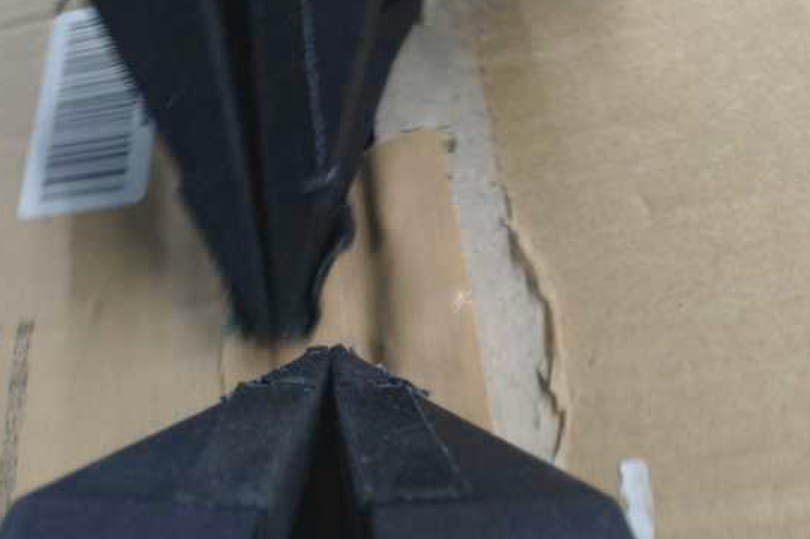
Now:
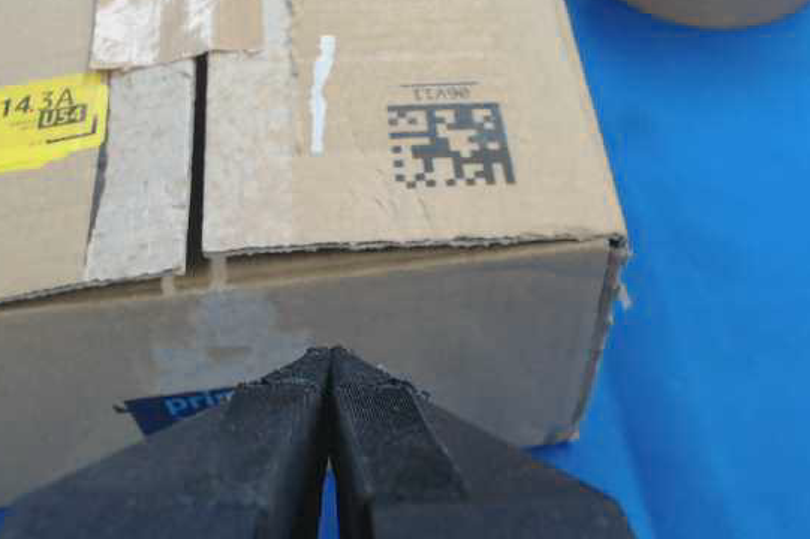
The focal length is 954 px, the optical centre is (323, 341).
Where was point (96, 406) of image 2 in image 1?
out of view
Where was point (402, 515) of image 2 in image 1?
on the gripper
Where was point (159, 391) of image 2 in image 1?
out of view
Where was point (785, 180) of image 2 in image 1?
out of view
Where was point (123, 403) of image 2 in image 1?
out of view
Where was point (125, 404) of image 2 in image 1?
out of view
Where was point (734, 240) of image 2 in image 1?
out of view
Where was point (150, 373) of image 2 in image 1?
out of view
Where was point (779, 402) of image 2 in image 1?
out of view
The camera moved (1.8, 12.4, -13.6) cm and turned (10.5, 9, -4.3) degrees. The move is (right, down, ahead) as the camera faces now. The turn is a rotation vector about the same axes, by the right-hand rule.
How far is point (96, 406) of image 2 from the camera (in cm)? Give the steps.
Same point in image 1: out of view, so can't triangulate
Depth ≈ 23.0 cm
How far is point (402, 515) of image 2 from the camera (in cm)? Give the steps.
Same point in image 1: it moves with the camera, so can't triangulate
Depth ≈ 7.0 cm
